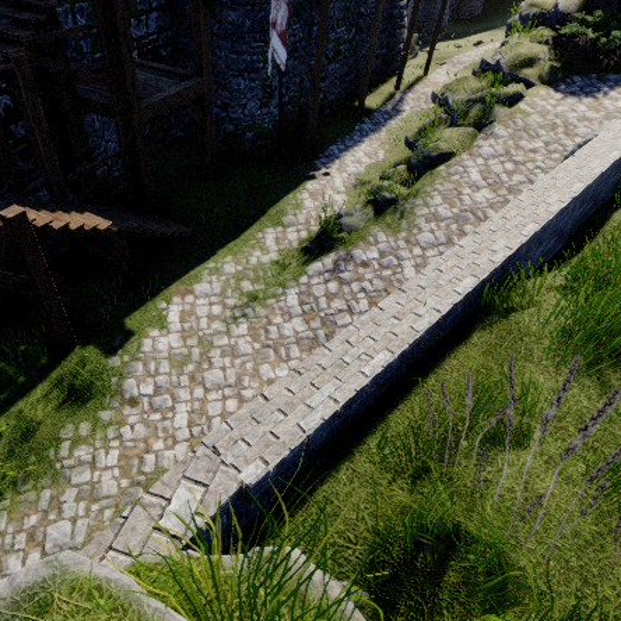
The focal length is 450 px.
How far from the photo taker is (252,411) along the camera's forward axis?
3218 mm

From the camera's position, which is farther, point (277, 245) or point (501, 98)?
point (501, 98)

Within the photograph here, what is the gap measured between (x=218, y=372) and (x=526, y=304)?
5985 mm

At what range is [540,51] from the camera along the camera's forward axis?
57.2ft

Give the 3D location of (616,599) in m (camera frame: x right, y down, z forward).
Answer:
(1.70, 1.64, 2.55)

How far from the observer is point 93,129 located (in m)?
14.3

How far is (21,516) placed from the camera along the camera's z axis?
6.55 metres

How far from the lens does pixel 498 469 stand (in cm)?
316

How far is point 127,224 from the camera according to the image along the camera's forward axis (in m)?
10.1

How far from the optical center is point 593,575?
265 cm

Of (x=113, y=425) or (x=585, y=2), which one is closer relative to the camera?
(x=113, y=425)

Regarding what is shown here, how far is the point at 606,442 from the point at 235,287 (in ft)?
28.7

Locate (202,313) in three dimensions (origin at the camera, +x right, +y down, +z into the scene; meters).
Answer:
(-2.57, 0.12, 10.24)

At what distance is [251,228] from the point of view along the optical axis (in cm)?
1328

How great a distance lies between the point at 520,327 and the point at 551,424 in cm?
135

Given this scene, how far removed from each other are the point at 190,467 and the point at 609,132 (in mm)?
8562

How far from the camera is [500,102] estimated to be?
15609mm

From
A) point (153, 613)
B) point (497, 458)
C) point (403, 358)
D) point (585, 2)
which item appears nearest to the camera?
point (153, 613)

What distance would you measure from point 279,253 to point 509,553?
1028cm

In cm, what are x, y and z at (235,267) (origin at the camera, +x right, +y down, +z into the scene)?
(-200, -105, 1166)

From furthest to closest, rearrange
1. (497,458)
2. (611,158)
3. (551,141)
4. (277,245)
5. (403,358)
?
(551,141)
(277,245)
(611,158)
(403,358)
(497,458)

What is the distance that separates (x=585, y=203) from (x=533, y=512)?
5.93 m

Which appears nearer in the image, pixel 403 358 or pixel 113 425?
pixel 403 358
